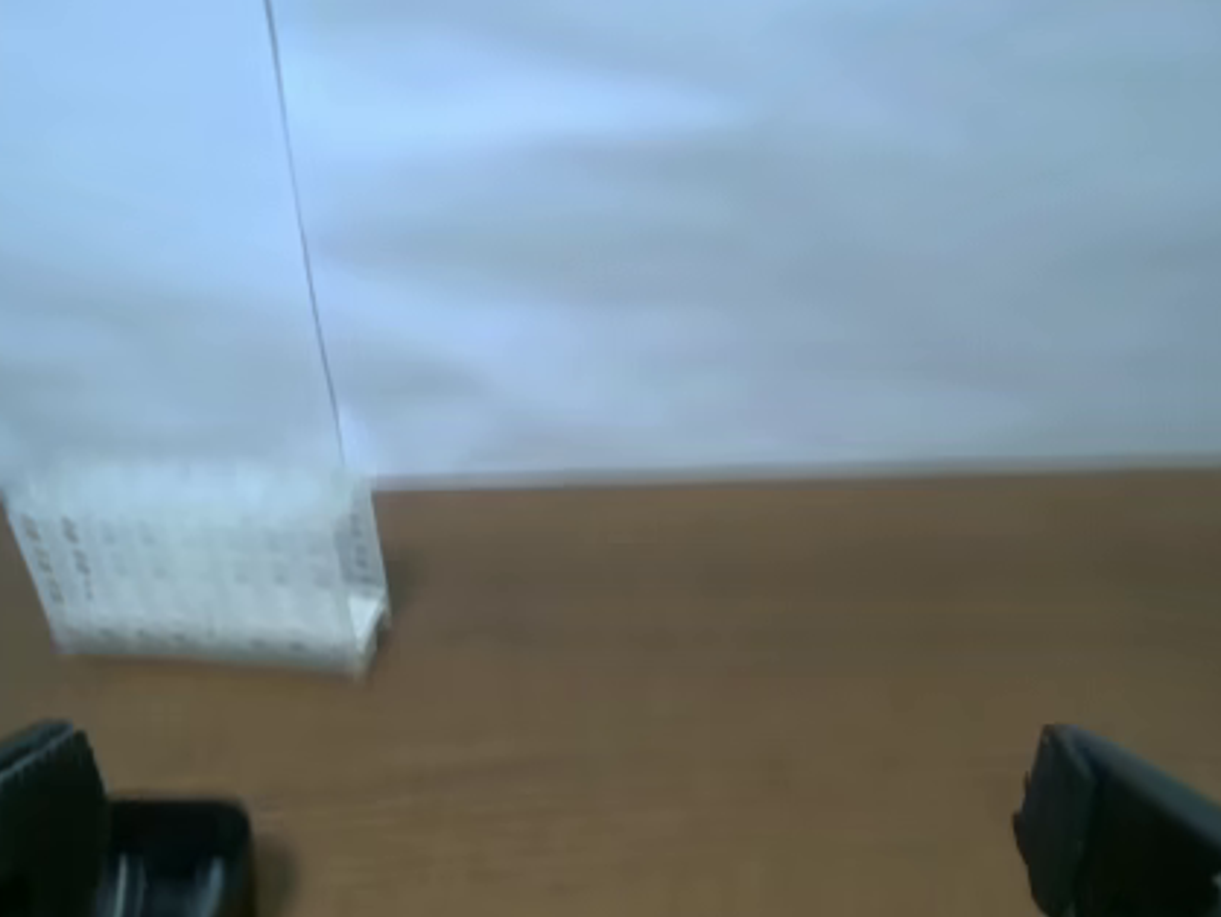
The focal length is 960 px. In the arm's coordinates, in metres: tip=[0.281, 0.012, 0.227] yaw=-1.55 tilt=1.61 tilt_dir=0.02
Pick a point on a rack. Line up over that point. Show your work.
Rack: at (200, 570)
Going straight down, the gripper lands: below the image
Offset right in the image ≈ -0.199 m
Offset up in the image ≈ 0.335 m
Image right, in the arm's axes = (cos(yaw), sin(yaw)) = (cos(-1.55), sin(-1.55)) = (0.021, -1.000)
Image up, in the arm's axes = (-sin(yaw), cos(yaw)) = (1.000, 0.021)
Move = offset right · image right + offset up · image up = -0.199 · (0.021, -1.000) + 0.335 · (1.000, 0.021) = (0.331, 0.206) m
Goal = tip + move = (0.281, 0.012) + (0.331, 0.206) = (0.612, 0.218) m
Distance to move = √(0.331² + 0.206²) = 0.390 m
Already lined up (within 0.02 m)? 0.390 ≥ 0.02, so no
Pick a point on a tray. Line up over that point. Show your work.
Tray: at (188, 874)
Going straight down, the gripper lands: below the image
Offset right in the image ≈ -0.161 m
Offset up in the image ≈ 0.186 m
Image right, in the arm's axes = (cos(yaw), sin(yaw)) = (cos(-1.55), sin(-1.55)) = (0.021, -1.000)
Image up, in the arm's axes = (-sin(yaw), cos(yaw)) = (1.000, 0.021)
Move = offset right · image right + offset up · image up = -0.161 · (0.021, -1.000) + 0.186 · (1.000, 0.021) = (0.183, 0.165) m
Goal = tip + move = (0.281, 0.012) + (0.183, 0.165) = (0.464, 0.177) m
Distance to move = √(0.183² + 0.165²) = 0.246 m
Already lined up (within 0.02 m)? 0.246 ≥ 0.02, so no
